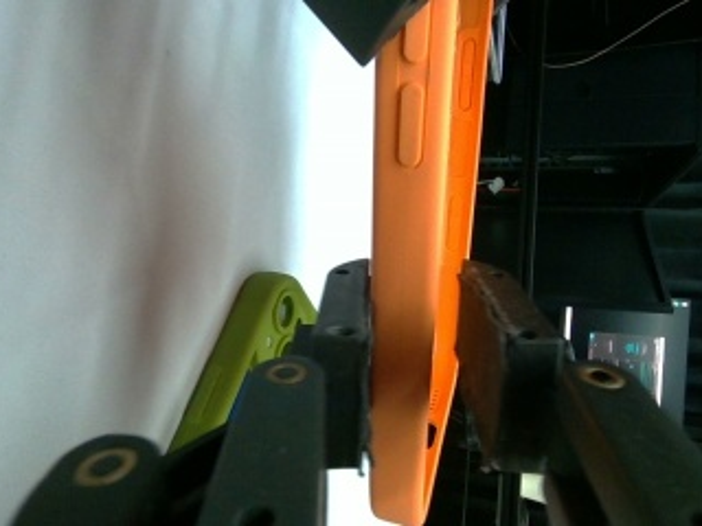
What distance is there between pixel (161, 174) and pixel (584, 139) (centimeters)? Answer: 140.0
Is pixel (161, 174) farther from the camera than pixel (549, 185)? Answer: no
how far away is pixel (400, 483) from the camera in this shot
Report lengths in centimeters. Answer: 8.9
How far apart are pixel (610, 101) and pixel (325, 336) in real space, point to point (centimeters)? Answer: 148.1
In terms of depth, which comes first from the camera: pixel (325, 336) or pixel (610, 101)? Answer: pixel (325, 336)
